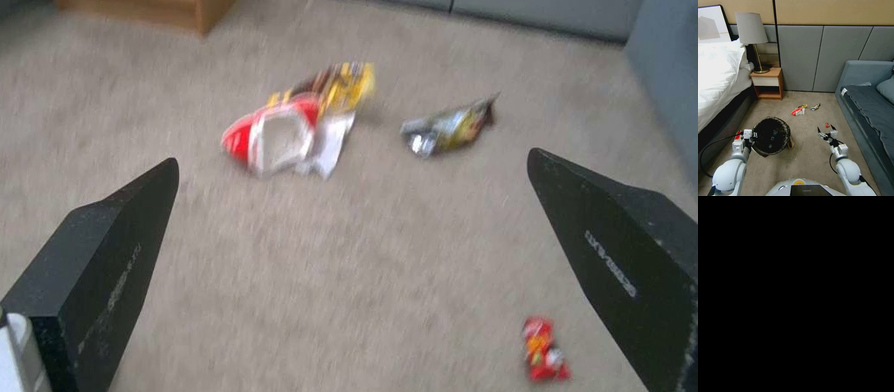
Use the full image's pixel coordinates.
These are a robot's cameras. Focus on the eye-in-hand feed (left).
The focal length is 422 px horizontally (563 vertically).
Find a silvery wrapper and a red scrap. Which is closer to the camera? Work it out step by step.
Silvery wrapper: at (447, 127), depth ≈ 68.7 cm
Red scrap: at (542, 348), depth ≈ 44.1 cm
Depths: 44.1 < 68.7
Answer: red scrap
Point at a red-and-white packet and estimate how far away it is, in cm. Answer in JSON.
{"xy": [274, 138], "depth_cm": 62.9}
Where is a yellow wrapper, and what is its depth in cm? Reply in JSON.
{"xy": [340, 82], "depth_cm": 69.5}
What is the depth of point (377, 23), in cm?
97.5
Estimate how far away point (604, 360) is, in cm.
43.5
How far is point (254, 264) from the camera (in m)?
0.508
